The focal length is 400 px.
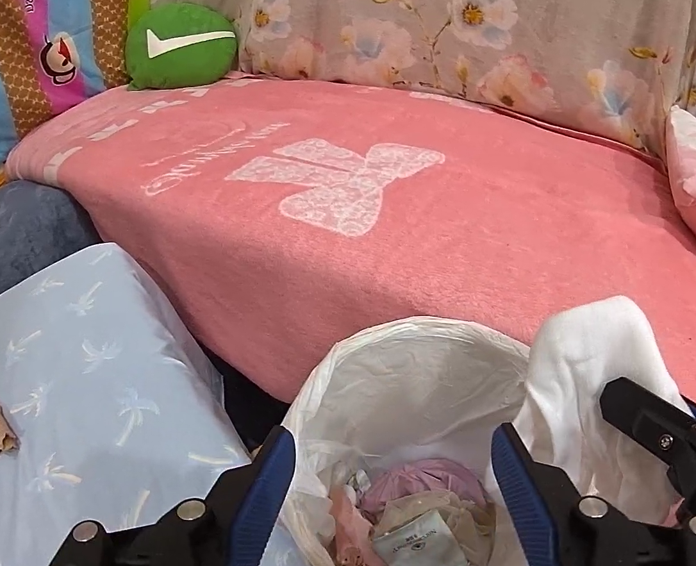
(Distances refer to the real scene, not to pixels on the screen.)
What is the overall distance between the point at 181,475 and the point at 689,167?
69.5cm

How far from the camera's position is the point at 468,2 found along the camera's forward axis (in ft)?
2.212

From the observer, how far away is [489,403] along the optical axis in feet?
1.122

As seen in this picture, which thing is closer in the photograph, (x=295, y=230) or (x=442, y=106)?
(x=295, y=230)

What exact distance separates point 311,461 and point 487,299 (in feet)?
0.640

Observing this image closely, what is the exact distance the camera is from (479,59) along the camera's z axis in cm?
76.1

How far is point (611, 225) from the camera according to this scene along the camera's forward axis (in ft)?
1.445

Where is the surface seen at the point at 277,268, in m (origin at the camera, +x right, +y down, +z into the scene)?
(-0.072, -0.016, 0.396)

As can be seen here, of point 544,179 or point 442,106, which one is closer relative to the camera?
point 544,179

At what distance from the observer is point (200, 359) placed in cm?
50.4

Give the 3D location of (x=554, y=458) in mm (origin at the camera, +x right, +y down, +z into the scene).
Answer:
(82, 69, 131)

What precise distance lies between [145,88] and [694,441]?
1.344 m

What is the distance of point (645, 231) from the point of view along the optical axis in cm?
43.8

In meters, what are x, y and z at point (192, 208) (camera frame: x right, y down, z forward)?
(-0.183, -0.090, 0.434)

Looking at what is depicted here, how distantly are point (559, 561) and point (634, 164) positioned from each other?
0.871 m

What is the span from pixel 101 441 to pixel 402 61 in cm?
95.6

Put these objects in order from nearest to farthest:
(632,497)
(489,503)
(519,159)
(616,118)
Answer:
(632,497), (489,503), (519,159), (616,118)

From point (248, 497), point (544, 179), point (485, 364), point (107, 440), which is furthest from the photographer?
point (544, 179)

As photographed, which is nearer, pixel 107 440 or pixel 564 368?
pixel 564 368

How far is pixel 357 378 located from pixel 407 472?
0.482 feet

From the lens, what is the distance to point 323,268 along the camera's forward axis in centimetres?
36.9

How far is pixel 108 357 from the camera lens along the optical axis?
31.1 cm

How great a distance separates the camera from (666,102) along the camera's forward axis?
55.2cm
